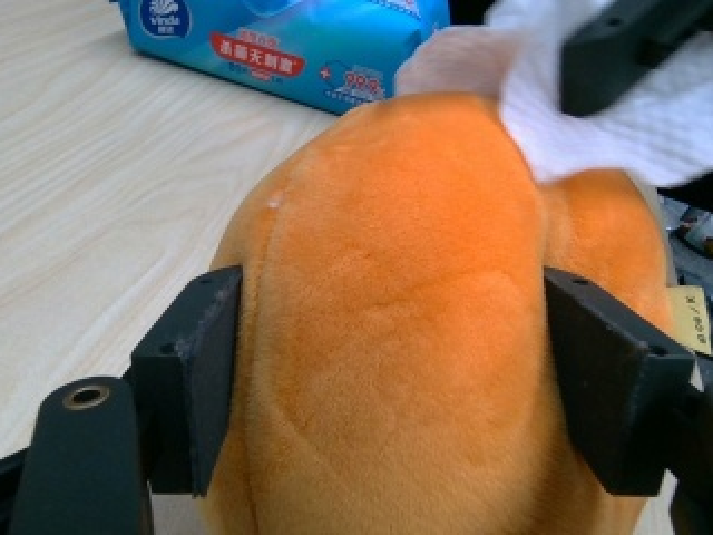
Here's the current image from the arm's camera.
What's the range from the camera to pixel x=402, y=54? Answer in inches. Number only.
10.8
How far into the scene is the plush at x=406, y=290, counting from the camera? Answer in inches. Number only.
3.1
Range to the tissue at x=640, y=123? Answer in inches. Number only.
4.9
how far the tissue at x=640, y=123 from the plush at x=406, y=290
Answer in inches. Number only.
3.5
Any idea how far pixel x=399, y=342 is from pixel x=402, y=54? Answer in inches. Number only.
9.4
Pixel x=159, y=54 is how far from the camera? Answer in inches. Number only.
12.2
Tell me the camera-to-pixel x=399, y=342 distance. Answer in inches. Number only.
3.0
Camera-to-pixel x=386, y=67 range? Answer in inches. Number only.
11.0
